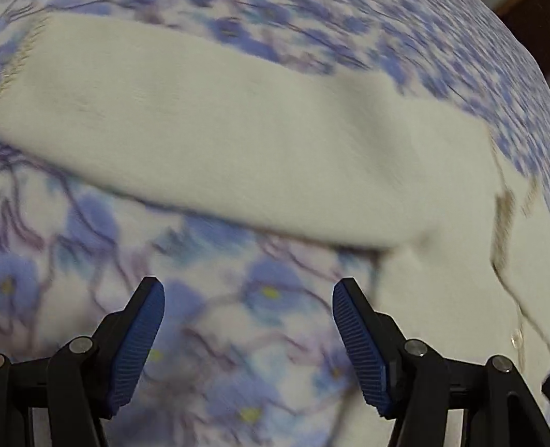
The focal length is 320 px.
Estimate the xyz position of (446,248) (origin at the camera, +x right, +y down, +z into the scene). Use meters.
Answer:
(0.189, 0.030, 0.314)

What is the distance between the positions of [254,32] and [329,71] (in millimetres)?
98

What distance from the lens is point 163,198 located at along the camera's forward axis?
22.1cm

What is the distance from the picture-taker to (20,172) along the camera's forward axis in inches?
7.07

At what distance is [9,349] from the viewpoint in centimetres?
14.7

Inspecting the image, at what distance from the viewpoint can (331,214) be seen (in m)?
0.269

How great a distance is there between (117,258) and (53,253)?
47mm

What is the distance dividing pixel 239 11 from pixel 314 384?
0.386 m

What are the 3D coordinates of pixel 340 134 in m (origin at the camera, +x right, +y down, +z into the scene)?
(0.064, -0.086, 0.298)

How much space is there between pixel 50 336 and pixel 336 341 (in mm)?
216

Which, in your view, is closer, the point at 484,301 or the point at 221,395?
the point at 221,395

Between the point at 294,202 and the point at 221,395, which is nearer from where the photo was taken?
the point at 221,395

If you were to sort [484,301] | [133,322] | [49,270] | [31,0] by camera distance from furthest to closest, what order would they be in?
[484,301]
[31,0]
[49,270]
[133,322]

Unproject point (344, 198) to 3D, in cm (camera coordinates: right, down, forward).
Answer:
(6.2, -2.2, 27.7)

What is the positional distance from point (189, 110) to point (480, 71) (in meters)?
0.676

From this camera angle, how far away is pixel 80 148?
20.2 centimetres

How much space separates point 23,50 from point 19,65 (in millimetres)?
20

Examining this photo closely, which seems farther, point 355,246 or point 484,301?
point 484,301

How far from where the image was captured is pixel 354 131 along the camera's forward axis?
298mm

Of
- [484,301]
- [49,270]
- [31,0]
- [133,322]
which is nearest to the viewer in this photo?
[133,322]

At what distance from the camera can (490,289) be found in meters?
0.341

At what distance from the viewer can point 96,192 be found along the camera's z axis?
0.665ft

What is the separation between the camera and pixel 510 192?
40.5 centimetres
